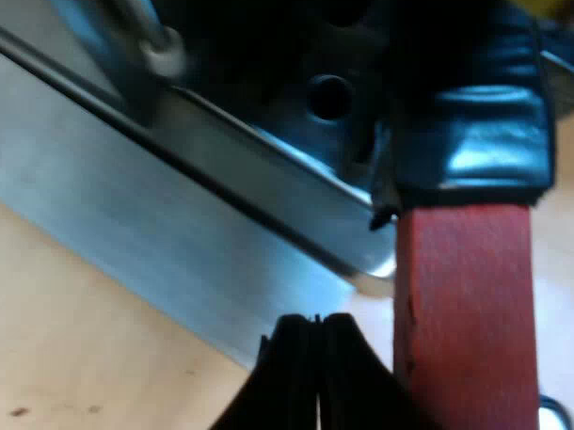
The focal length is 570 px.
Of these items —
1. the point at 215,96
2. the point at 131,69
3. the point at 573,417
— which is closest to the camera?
the point at 131,69

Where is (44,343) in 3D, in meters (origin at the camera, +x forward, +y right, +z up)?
(0.273, -0.115, -0.061)

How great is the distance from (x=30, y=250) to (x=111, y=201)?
0.257 feet

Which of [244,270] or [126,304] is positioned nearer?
[244,270]

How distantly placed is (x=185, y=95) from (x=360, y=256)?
0.096 metres

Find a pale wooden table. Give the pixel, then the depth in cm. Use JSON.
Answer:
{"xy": [66, 370], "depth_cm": 27.1}

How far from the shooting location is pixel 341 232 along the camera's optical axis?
0.226m

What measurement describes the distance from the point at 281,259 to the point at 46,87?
0.119 meters

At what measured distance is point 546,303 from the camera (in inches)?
10.78

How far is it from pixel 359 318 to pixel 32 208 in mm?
152

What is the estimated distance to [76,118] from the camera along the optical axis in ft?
0.777

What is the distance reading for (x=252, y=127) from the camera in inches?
9.13

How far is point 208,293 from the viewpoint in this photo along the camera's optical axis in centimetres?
22.5

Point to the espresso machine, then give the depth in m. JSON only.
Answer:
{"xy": [132, 200], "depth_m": 0.231}

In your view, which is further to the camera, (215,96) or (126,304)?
(126,304)

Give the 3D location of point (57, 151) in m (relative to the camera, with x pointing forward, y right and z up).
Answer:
(0.235, -0.092, 0.025)

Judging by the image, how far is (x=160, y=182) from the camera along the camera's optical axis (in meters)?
0.232

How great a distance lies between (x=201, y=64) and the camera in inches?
9.30

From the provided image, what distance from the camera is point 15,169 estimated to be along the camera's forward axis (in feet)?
0.767
